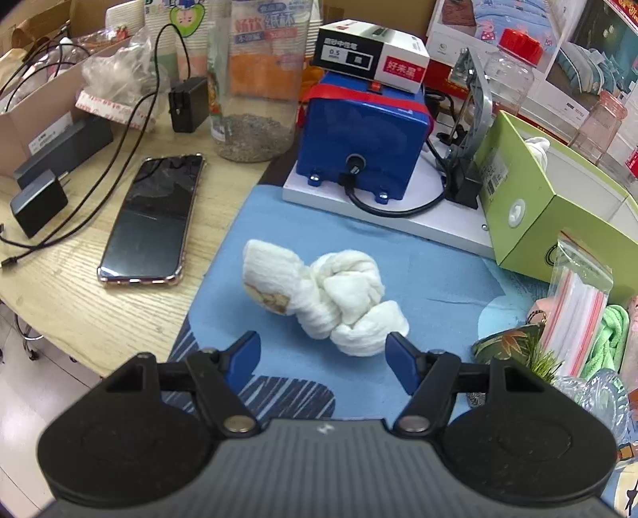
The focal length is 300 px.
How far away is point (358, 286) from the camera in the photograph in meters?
0.164

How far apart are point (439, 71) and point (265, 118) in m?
0.311

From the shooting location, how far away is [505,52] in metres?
0.238

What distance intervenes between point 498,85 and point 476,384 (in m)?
0.352

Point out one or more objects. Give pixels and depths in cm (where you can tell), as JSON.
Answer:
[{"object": "green box", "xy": [534, 211], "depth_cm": 18.5}, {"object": "knotted white towel", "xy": [327, 299], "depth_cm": 16.3}, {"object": "counter", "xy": [72, 303]}, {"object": "blue mat", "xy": [439, 287], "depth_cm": 22.9}, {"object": "white cloth", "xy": [538, 146], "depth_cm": 25.8}]

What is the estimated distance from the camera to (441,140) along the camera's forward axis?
13.80 inches

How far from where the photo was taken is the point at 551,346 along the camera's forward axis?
0.577 feet

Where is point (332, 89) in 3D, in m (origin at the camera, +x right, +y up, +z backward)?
(0.004, 0.135, -0.200)

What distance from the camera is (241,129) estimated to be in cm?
26.1

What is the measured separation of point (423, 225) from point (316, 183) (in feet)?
0.327

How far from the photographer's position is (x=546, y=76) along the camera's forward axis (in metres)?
0.307

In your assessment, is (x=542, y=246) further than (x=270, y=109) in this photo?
No

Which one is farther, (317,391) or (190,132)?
(190,132)

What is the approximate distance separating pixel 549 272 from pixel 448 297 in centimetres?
11.2

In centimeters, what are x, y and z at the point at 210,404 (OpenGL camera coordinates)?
(-2.9, -3.5, -6.5)

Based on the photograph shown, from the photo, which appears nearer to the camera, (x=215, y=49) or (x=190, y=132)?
(x=215, y=49)

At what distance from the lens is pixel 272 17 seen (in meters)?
0.177

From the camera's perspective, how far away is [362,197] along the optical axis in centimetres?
25.2
